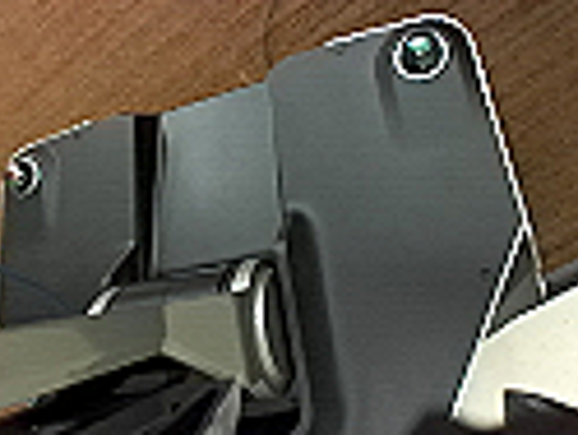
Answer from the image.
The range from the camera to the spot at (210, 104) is 0.55 metres.
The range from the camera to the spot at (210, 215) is 0.52 metres.
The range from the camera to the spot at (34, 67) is 0.84 metres.
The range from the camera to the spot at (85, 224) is 0.54 metres.
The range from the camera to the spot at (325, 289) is 0.41 metres.
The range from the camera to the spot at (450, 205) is 0.40 metres.
